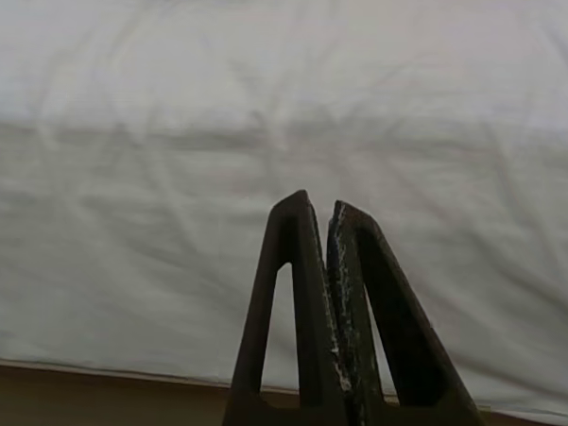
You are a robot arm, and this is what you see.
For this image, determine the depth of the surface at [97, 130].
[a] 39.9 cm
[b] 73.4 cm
a
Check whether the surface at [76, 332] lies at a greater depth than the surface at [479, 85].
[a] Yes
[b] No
a
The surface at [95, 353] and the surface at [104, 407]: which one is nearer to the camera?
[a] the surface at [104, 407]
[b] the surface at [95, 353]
b
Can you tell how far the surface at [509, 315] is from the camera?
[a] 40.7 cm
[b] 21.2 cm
a
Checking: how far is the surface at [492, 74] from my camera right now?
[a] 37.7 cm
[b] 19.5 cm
a
